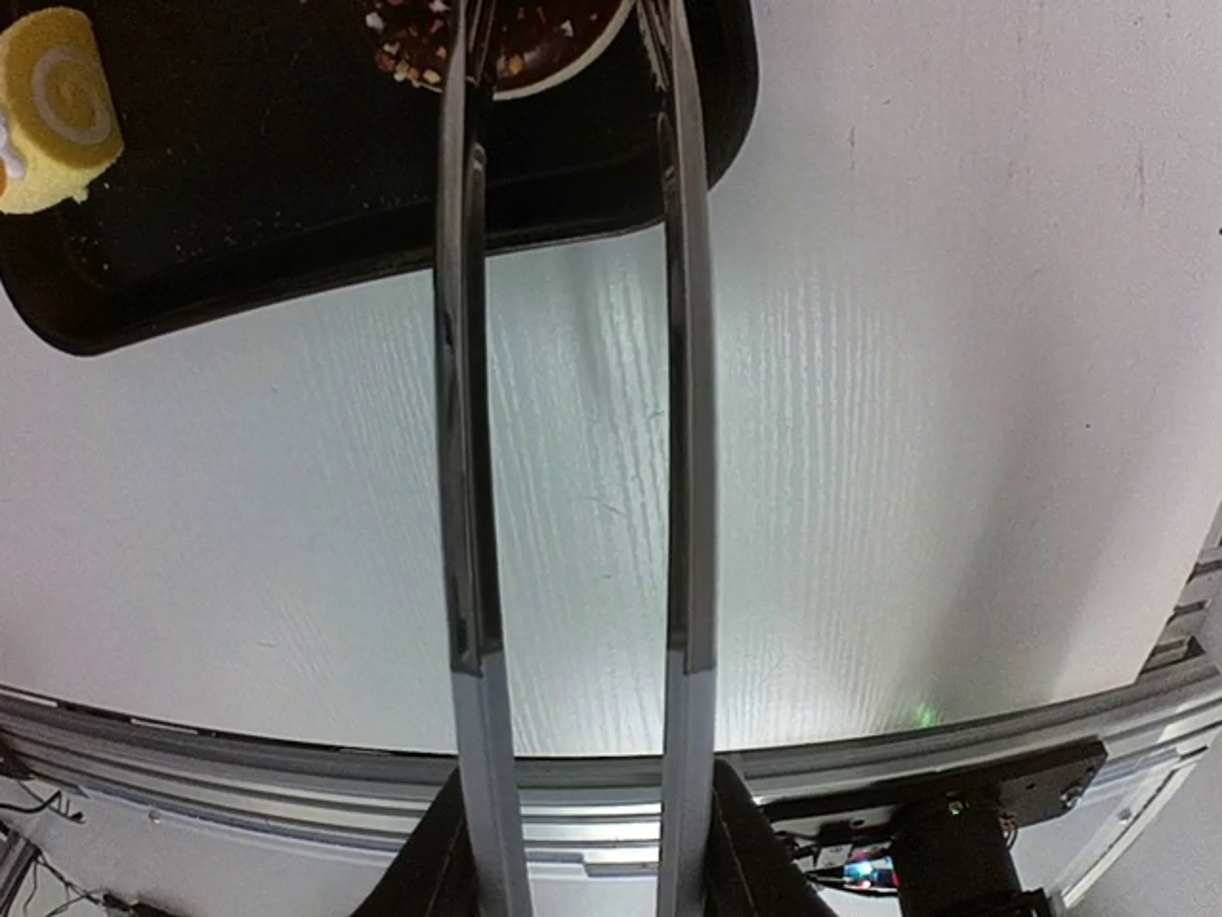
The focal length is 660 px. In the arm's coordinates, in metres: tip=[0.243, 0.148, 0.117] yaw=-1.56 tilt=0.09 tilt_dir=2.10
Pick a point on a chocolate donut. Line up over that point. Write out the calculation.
Chocolate donut: pixel (548, 39)
Where the gripper would land: (622, 435)
Error right in the picture ≈ -0.016 m
Error up in the picture ≈ 0.112 m
Picture right, in the arm's axes = (cos(yaw), sin(yaw)) = (cos(-1.56), sin(-1.56)) = (0.011, -1.000)
Picture up, in the arm's axes = (-sin(yaw), cos(yaw)) = (1.000, 0.011)
Move = error right · picture right + error up · picture up = -0.016 · (0.011, -1.000) + 0.112 · (1.000, 0.011) = (0.112, 0.017) m
New position = tip + move = (0.243, 0.148) + (0.112, 0.017) = (0.355, 0.165) m
Distance to move = √(0.112² + 0.017²) = 0.113 m
Lined up already (within 0.02 m)? 0.113 ≥ 0.02, so no
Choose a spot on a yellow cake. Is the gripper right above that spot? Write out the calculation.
Yellow cake: pixel (65, 132)
Where the gripper would land: (622, 435)
Error right in the picture ≈ -0.156 m
Error up in the picture ≈ 0.112 m
Picture right, in the arm's axes = (cos(yaw), sin(yaw)) = (cos(-1.56), sin(-1.56)) = (0.011, -1.000)
Picture up, in the arm's axes = (-sin(yaw), cos(yaw)) = (1.000, 0.011)
Move = error right · picture right + error up · picture up = -0.156 · (0.011, -1.000) + 0.112 · (1.000, 0.011) = (0.110, 0.157) m
New position = tip + move = (0.243, 0.148) + (0.110, 0.157) = (0.353, 0.305) m
Distance to move = √(0.110² + 0.157²) = 0.192 m
Lined up (within 0.02 m)? 0.192 ≥ 0.02, so no
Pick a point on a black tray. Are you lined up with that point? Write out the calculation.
Black tray: pixel (273, 180)
Where the gripper would land: (622, 435)
Error right in the picture ≈ -0.100 m
Error up in the picture ≈ 0.083 m
Picture right, in the arm's axes = (cos(yaw), sin(yaw)) = (cos(-1.56), sin(-1.56)) = (0.011, -1.000)
Picture up, in the arm's axes = (-sin(yaw), cos(yaw)) = (1.000, 0.011)
Move = error right · picture right + error up · picture up = -0.100 · (0.011, -1.000) + 0.083 · (1.000, 0.011) = (0.082, 0.101) m
New position = tip + move = (0.243, 0.148) + (0.082, 0.101) = (0.325, 0.249) m
Distance to move = √(0.082² + 0.101²) = 0.130 m
Lined up (within 0.02 m)? 0.130 ≥ 0.02, so no
